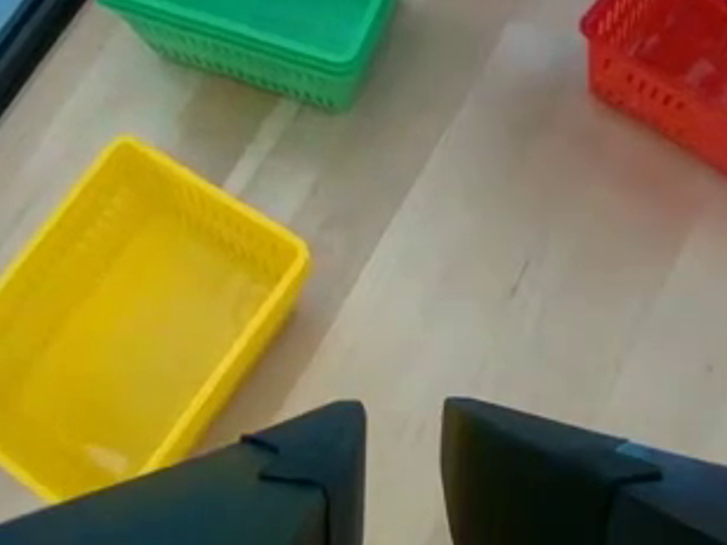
Prompt: How far is the surface at <395, 480> from the yellow basket @ <121, 319>?
Response: 15.9 centimeters

Prompt: Which has more distance from the camera: the surface at <395, 480> or the surface at <407, 135>?
Response: the surface at <407, 135>

Prompt: Give the 3D distance separating the surface at <414, 248> and the surface at <640, 222>.
Response: 12.0 centimeters

Prompt: Please give distance of the surface at <407, 135> from the surface at <426, 234>.
Response: 6.2 centimeters

Prompt: depth of the yellow basket @ <121, 319>
Response: 38.1 centimeters

Prompt: What depth would a depth sensor at the camera report for the surface at <414, 248>?
Response: 41.0 centimeters

Prompt: Could you estimate how far the surface at <426, 234> is from the camera?
Response: 41.3 centimeters

